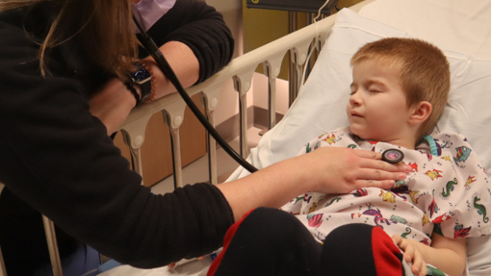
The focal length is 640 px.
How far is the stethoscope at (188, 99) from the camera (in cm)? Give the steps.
Opposite edges: (132, 18), (254, 172)
True span ≈ 36.7 cm
Span in the image = √((254 − 132)² + (172 − 18)²) = 196 px
Depth = focal length × true span ÷ span in the image = 640 × 36.7 ÷ 196 = 119.8 cm
